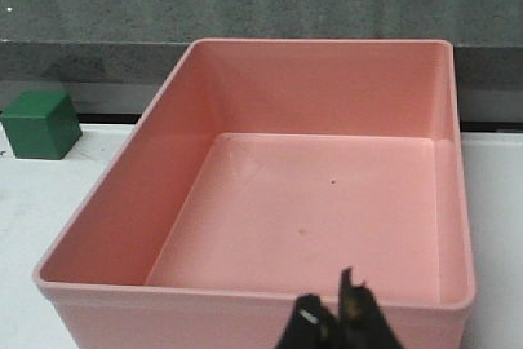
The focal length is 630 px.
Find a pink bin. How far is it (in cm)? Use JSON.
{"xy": [283, 163], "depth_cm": 60.5}
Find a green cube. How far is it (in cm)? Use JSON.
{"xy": [39, 120], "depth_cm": 60.9}
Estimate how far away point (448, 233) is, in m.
0.442
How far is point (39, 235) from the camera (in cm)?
54.4
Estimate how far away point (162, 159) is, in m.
0.517
